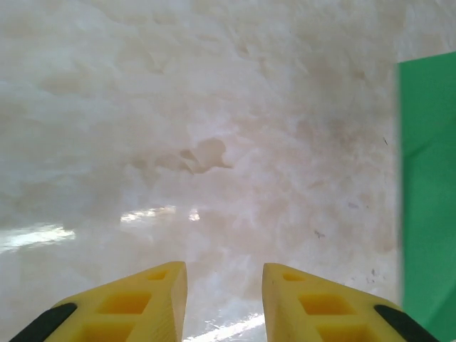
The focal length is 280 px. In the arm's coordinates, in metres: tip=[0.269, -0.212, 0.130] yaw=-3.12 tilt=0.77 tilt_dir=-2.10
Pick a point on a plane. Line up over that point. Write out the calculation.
Plane: pixel (427, 185)
Spot straight below the gripper: (148, 247)
Offset right in the picture: about 0.315 m
Offset up in the picture: about 0.062 m
Picture right, in the arm's axes = (cos(yaw), sin(yaw)) = (cos(-3.12), sin(-3.12)) = (-1.000, -0.022)
Picture up, in the arm's axes = (-sin(yaw), cos(yaw)) = (0.022, -1.000)
Move = offset right * picture right + offset up * picture up = 0.315 * (-1.000, -0.022) + 0.062 * (0.022, -1.000) = (-0.314, -0.069) m
Target = tip + move = (0.269, -0.212) + (-0.314, -0.069) = (-0.045, -0.281) m
Length of the move = sqrt((-0.314)^2 + (-0.069)^2) = 0.321 m
Lined up before moving (within 0.02 m)? 0.321 >= 0.02, so no
